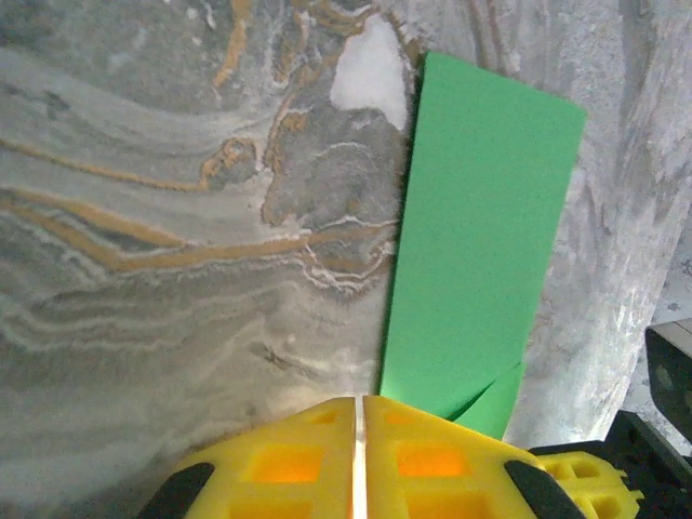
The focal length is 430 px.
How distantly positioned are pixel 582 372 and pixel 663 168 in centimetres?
16.3

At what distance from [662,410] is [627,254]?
154mm

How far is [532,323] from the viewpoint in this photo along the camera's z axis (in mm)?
185

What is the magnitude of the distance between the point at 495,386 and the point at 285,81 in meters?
0.146

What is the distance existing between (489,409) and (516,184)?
90 mm

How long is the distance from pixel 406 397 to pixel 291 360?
0.162 ft

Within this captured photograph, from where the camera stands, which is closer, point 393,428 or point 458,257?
point 393,428

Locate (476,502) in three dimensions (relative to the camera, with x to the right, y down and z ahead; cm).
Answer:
(1.7, 3.3, 5.8)

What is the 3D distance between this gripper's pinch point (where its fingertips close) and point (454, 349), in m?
0.051

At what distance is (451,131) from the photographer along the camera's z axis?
0.101 metres

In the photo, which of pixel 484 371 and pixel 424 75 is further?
pixel 484 371

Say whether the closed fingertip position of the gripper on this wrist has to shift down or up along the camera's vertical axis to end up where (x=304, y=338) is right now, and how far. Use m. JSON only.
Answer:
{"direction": "up", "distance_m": 0.019}

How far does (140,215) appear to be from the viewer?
55 millimetres

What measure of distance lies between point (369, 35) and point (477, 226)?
65 mm

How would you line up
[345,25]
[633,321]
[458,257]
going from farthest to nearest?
[633,321] → [458,257] → [345,25]

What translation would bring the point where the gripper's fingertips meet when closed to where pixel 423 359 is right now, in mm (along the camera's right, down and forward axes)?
(19, -7, 27)

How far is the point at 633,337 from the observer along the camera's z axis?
0.445 meters

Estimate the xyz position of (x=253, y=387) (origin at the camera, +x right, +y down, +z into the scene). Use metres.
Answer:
(-0.018, 0.023, 0.077)

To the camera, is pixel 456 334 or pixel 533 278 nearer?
pixel 456 334

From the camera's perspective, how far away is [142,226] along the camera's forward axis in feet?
0.183

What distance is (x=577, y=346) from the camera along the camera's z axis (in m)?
0.265

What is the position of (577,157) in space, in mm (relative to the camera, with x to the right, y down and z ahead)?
(92, -42, 171)

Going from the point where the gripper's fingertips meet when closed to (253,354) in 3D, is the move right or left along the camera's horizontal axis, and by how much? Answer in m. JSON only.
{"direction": "left", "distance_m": 0.019}

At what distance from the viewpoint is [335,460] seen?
0.064m

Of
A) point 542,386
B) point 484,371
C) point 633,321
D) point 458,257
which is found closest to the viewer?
point 458,257

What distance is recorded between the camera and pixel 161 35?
0.051 metres

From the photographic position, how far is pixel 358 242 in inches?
3.45
